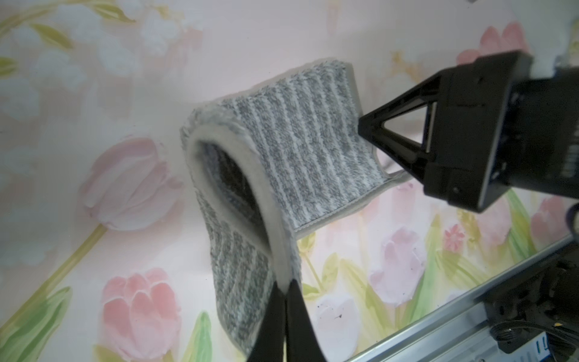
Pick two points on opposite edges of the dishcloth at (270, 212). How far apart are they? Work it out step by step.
Physical size: about 16.6 cm
Edge pixels: (209, 235), (384, 172)
Size in the image = sqrt((384 - 209)^2 + (235 - 172)^2) = 186 px
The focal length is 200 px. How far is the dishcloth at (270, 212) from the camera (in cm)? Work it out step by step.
Depth = focal length * physical size / size in the image = 200 * 16.6 / 186 = 17.8 cm
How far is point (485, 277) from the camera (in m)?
0.229
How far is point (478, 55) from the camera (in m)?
0.207
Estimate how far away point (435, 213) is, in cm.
21.2
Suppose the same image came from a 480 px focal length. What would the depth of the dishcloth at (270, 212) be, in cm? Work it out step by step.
Depth = focal length * physical size / size in the image = 480 * 16.6 / 186 = 42.8 cm
